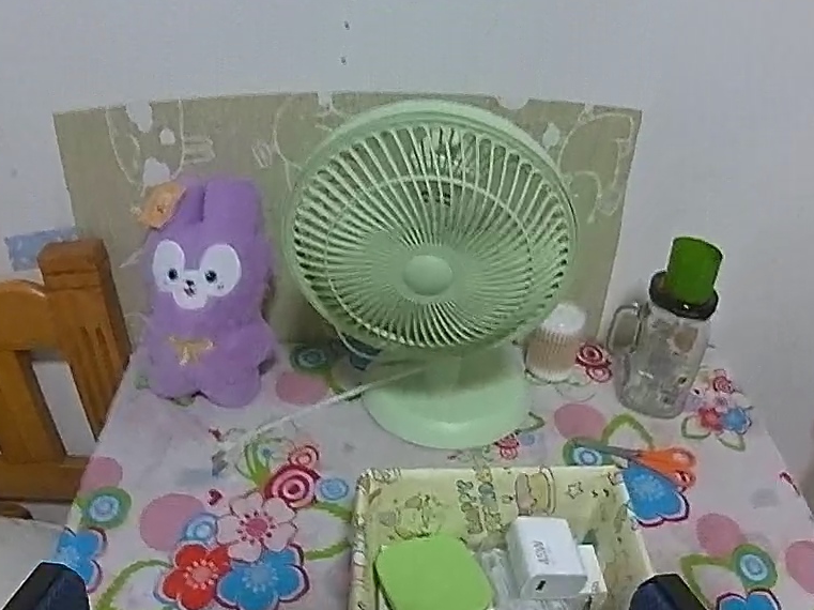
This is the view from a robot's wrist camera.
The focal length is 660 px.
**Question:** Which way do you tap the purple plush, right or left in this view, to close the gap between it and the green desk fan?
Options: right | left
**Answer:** right

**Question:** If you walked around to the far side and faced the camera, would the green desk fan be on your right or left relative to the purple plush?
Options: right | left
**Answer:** left

